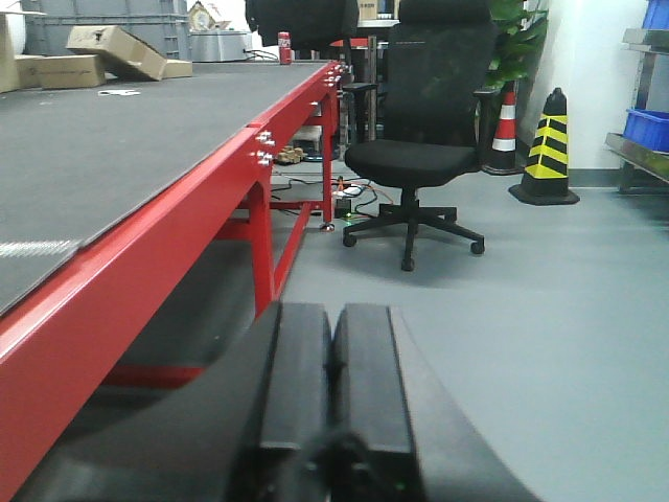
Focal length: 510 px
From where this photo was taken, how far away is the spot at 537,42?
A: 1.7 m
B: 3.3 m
B
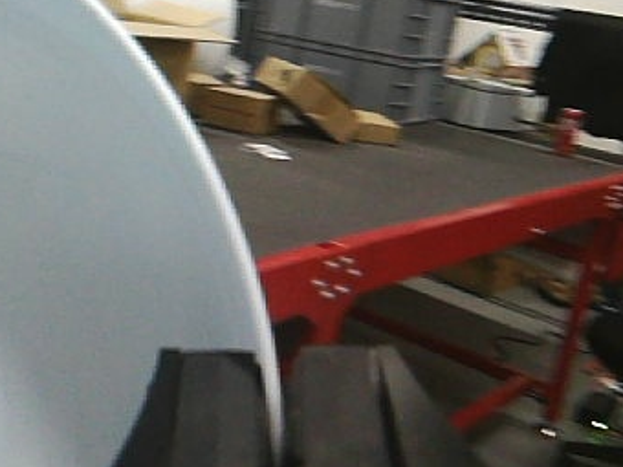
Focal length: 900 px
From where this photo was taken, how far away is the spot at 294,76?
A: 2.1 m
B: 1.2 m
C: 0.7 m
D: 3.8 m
A
